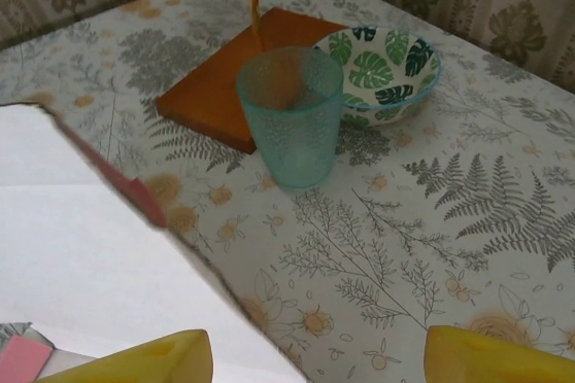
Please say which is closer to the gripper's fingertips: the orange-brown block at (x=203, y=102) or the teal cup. the teal cup
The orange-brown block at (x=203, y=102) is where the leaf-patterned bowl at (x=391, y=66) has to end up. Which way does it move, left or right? left
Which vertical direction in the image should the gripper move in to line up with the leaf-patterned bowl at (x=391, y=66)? up
